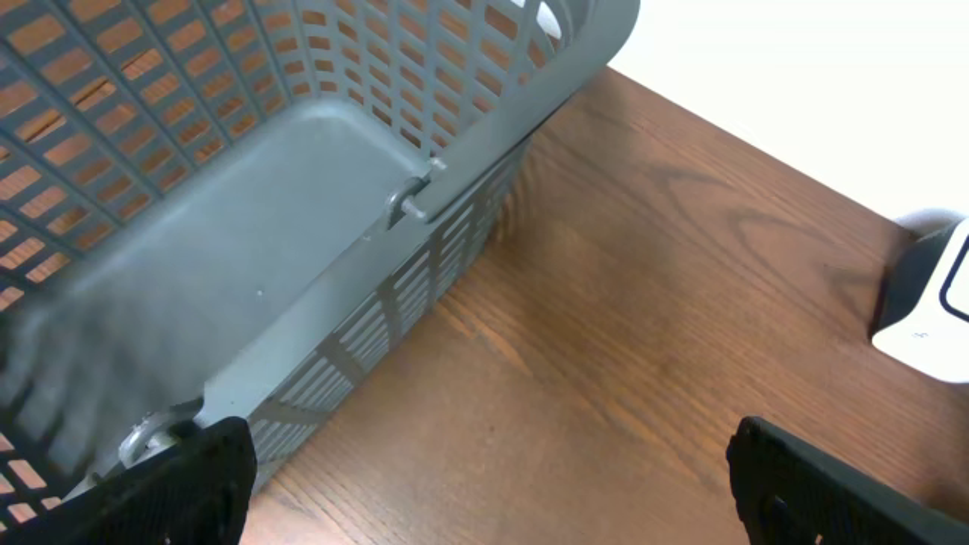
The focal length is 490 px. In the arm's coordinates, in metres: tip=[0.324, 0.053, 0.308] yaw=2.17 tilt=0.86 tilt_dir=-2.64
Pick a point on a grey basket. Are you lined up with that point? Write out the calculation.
Grey basket: at (321, 121)
Going straight down, the gripper lands at: (440, 473)
Error right in the picture ≈ -0.130 m
Error up in the picture ≈ 0.310 m
Picture right, in the arm's axes = (cos(yaw), sin(yaw)) = (cos(2.17), sin(2.17)) = (-0.564, 0.826)
Picture up, in the arm's axes = (-sin(yaw), cos(yaw)) = (-0.826, -0.564)
Move = error right × picture right + error up × picture up = -0.130 × (-0.564, 0.826) + 0.310 × (-0.826, -0.564) = (-0.183, -0.282) m
New position = tip + move = (0.324, 0.053) + (-0.183, -0.282) = (0.141, -0.229) m
Length of the move = √((-0.183)² + (-0.282)²) = 0.336 m
Lined up (within 0.02 m)? 0.336 ≥ 0.02, so no
